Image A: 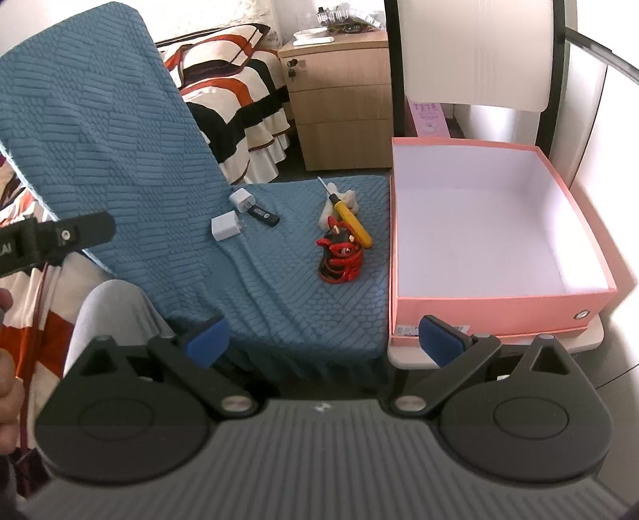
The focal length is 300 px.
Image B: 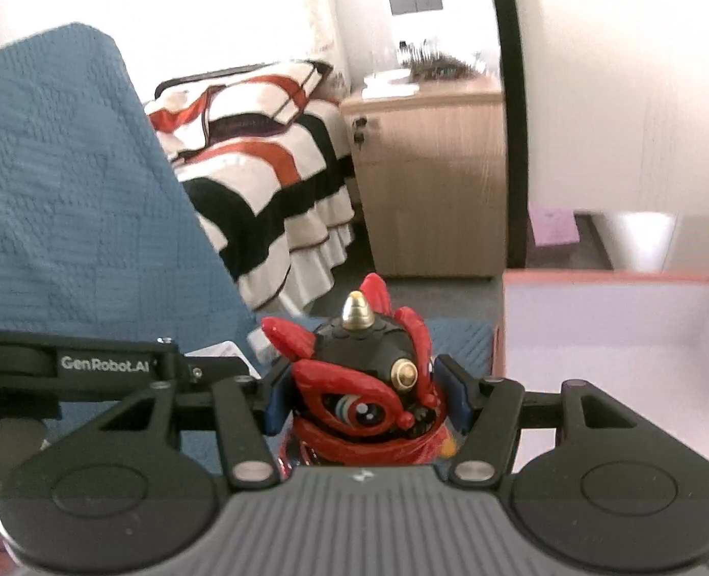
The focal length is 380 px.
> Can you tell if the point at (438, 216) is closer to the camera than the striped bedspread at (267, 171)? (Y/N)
N.
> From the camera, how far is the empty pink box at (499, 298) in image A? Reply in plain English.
Estimated at 26.2 centimetres.
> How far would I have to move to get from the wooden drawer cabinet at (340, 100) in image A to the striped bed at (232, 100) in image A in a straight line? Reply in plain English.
About 42.5 centimetres, straight-line.
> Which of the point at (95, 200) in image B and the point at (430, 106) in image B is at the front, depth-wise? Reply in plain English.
The point at (95, 200) in image B, it seems.
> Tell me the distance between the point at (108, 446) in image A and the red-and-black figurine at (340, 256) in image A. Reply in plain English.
My estimate is 39.5 centimetres.
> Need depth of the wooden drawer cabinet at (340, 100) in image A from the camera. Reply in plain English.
Maybe 101.0 centimetres.
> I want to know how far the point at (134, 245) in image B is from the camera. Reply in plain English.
About 40.1 centimetres.
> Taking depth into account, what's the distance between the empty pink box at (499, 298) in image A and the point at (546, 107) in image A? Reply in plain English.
Looks like 43.2 centimetres.
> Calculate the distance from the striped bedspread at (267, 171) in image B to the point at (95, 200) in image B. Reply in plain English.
It comes to 43.8 centimetres.
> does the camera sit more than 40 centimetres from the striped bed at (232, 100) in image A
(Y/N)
Y.
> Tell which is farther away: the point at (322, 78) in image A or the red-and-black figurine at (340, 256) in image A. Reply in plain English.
The point at (322, 78) in image A is farther.
